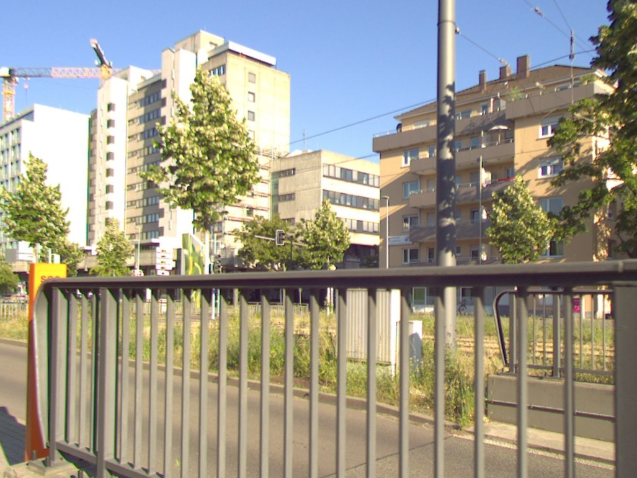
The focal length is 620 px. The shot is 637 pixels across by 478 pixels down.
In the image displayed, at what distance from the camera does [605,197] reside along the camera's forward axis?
3605cm

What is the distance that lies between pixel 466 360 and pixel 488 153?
38.6 meters

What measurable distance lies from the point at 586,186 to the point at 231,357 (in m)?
35.9

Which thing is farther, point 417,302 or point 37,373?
point 417,302

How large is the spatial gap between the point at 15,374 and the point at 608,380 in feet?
31.5

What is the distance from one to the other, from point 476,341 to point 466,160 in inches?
1177

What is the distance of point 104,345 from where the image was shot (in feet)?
42.0

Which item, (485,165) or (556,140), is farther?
(485,165)

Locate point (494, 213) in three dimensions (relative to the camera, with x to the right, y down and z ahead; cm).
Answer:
(1344, -184, 4656)

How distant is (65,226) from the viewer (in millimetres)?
22117

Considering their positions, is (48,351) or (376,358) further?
(48,351)

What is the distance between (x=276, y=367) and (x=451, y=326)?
297 cm

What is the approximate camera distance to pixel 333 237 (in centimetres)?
3166

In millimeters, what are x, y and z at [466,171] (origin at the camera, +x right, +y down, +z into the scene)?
(11774, -5159, 48624)

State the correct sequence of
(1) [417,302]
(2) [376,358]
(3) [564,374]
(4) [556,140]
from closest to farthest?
(3) [564,374] → (2) [376,358] → (4) [556,140] → (1) [417,302]

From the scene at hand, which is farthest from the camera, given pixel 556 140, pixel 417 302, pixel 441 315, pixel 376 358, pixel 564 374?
pixel 417 302

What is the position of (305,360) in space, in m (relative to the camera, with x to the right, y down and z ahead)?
(-0.19, 1.88, 9.77)

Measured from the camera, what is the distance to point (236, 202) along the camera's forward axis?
582 inches

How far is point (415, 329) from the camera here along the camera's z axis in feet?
28.8

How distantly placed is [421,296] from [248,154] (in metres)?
39.1

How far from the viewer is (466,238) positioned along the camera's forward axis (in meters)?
46.5

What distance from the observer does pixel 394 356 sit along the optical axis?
8900 millimetres

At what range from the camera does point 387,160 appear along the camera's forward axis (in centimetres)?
5461
